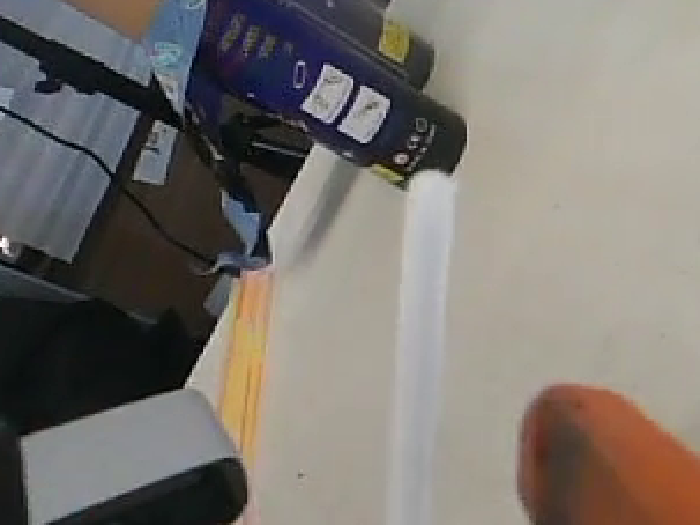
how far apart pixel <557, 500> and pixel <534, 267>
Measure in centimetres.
50.2 cm
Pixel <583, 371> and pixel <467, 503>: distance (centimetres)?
8.8 cm
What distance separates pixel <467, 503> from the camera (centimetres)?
57.2 cm
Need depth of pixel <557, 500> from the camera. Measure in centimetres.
10.9 cm
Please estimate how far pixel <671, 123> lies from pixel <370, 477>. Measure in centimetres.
24.9 cm
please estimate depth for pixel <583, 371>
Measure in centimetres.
54.8 cm
